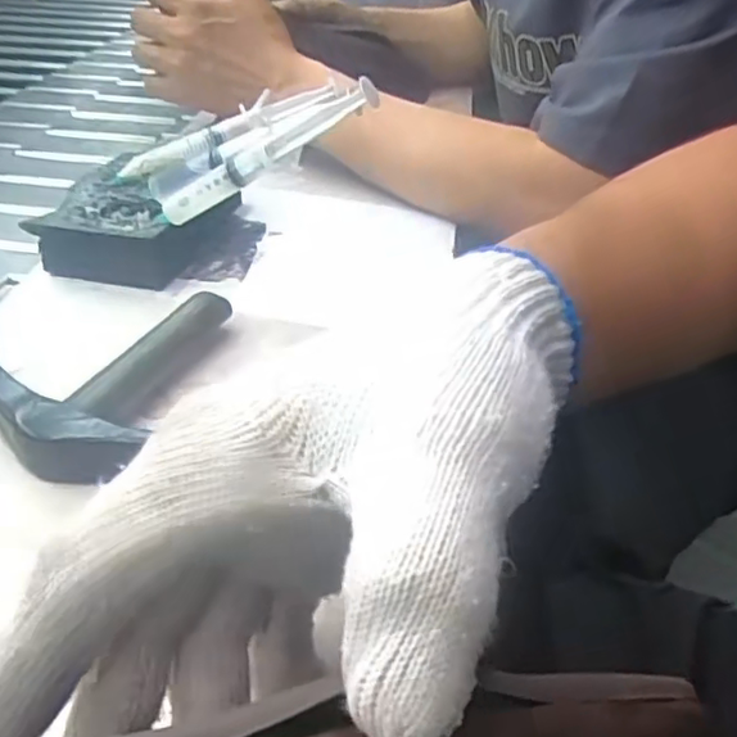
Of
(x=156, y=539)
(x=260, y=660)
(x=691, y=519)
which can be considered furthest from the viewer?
(x=691, y=519)

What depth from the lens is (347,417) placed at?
0.17m

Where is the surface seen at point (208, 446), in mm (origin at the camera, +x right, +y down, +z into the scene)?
(-37, 18, 175)

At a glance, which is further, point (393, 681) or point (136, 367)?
point (136, 367)

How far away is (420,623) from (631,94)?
0.42 meters

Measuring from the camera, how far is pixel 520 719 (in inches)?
6.28

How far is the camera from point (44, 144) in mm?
812

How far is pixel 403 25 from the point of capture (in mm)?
758

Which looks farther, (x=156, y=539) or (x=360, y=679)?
(x=156, y=539)

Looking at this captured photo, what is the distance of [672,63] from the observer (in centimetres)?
45.5

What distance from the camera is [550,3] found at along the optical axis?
0.58 m

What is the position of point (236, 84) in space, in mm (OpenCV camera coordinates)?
(-104, -225, 601)

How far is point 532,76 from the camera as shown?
0.63 metres

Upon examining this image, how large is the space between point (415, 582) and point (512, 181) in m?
0.42

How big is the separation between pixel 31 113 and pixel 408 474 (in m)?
0.90

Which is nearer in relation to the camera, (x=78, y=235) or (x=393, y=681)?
(x=393, y=681)

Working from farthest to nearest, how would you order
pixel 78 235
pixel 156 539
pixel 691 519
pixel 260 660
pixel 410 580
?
pixel 691 519 > pixel 78 235 > pixel 260 660 > pixel 156 539 > pixel 410 580

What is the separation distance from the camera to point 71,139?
0.82 m

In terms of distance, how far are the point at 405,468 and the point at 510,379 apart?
40 millimetres

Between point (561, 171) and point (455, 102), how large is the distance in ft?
1.22

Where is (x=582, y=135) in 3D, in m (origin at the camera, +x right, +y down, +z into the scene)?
(0.135, -0.147, 0.479)

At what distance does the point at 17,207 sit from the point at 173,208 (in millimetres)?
317

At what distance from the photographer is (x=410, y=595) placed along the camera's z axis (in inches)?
5.38
